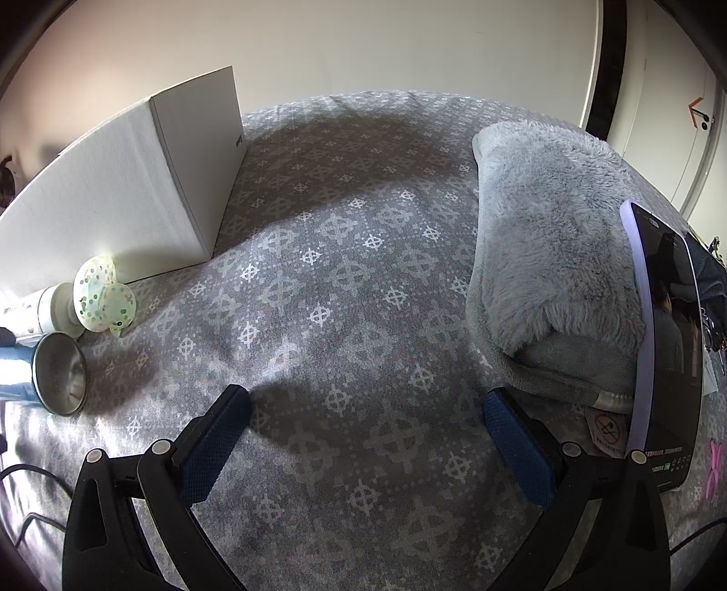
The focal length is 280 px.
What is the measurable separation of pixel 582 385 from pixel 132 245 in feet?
0.931

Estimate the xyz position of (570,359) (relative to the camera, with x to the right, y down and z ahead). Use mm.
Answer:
(88, 23, 94)

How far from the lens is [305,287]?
0.159 metres

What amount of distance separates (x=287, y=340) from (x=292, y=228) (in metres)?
0.087

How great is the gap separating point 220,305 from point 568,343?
18.4cm

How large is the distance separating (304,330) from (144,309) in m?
0.129

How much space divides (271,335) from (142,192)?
0.406ft

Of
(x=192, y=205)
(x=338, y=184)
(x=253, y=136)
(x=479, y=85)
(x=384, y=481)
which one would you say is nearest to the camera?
(x=384, y=481)

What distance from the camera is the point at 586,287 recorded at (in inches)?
3.34

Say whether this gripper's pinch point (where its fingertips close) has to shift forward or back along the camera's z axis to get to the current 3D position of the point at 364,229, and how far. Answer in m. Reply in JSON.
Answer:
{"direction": "forward", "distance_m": 0.054}

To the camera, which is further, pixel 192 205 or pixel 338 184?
pixel 338 184

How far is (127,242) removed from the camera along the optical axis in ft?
0.468

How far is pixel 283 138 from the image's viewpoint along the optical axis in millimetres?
284

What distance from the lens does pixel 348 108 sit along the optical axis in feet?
1.116

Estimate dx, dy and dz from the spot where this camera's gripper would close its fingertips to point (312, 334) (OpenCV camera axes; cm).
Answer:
(-2.7, -2.2, 1.3)

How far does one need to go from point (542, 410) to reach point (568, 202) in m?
0.108

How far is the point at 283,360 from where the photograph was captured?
0.135 m

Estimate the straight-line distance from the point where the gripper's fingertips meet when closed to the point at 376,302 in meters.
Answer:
0.045

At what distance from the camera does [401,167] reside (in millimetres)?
226

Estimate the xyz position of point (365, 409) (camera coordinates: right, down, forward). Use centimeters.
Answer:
(0.1, 4.7, 12.0)

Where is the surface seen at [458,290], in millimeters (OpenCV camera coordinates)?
(54, -9, 154)

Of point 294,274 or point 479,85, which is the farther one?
point 479,85

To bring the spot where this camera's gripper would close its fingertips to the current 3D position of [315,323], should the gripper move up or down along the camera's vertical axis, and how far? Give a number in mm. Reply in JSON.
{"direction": "up", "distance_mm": 27}

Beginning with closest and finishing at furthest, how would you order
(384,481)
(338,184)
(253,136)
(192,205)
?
(384,481) → (192,205) → (338,184) → (253,136)

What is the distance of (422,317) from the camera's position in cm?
14.5

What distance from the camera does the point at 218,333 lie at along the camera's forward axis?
0.146 metres

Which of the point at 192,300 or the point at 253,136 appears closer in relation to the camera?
the point at 192,300
